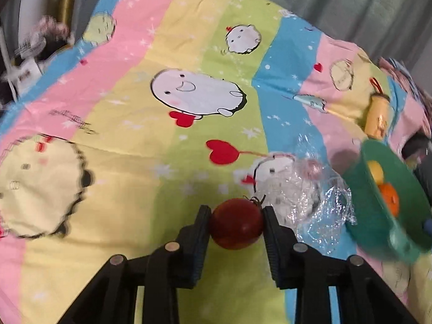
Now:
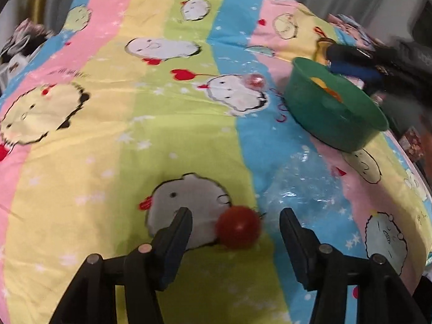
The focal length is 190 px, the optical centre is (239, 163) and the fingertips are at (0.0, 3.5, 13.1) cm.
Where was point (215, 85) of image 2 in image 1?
[263, 178]
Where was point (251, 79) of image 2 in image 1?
[308, 169]
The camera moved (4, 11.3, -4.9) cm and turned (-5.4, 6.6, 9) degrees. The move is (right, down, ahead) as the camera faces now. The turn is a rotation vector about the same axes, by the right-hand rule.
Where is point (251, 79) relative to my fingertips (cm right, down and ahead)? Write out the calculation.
Match in image 1: (308, 169)
Lens distortion: too large to triangulate
Depth by eye ≈ 29.4 cm
Right of the camera ≈ 2.1 cm
Down from the camera ≈ -14.0 cm
From the fingertips = (right, down, depth) − fingertips = (2.1, -14.0, 29.4) − (0.0, 3.5, 13.1) = (2.1, -17.5, 16.3) cm
Would the fingertips close on that exact spot? no
